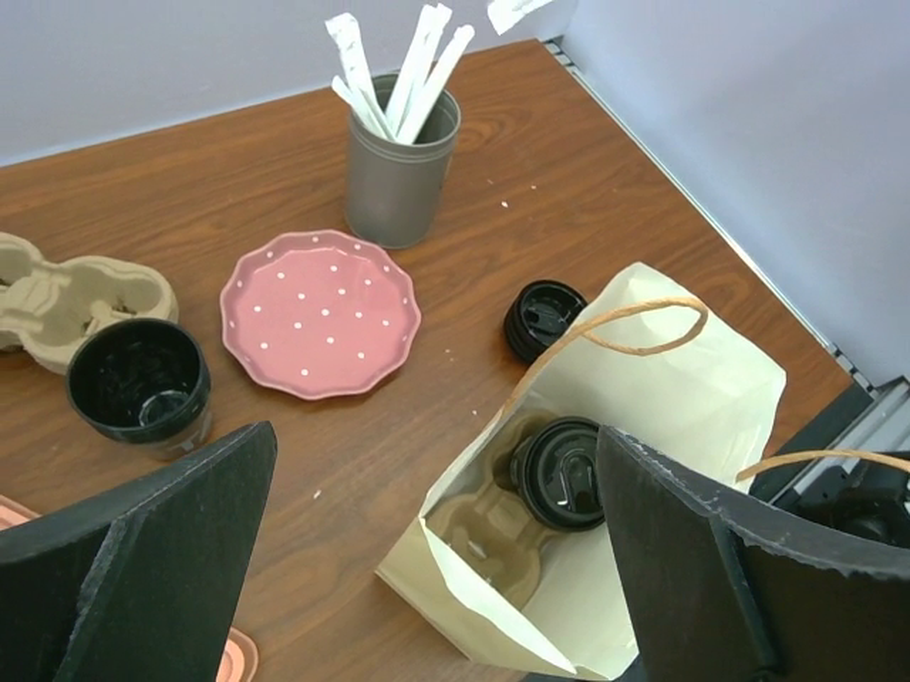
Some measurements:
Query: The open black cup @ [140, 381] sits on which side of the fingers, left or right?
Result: Left.
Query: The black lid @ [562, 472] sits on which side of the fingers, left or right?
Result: Right.
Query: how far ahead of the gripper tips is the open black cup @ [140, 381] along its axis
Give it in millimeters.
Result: Approx. 198mm.
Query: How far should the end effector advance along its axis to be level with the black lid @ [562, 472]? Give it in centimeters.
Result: Approx. 13.2cm.
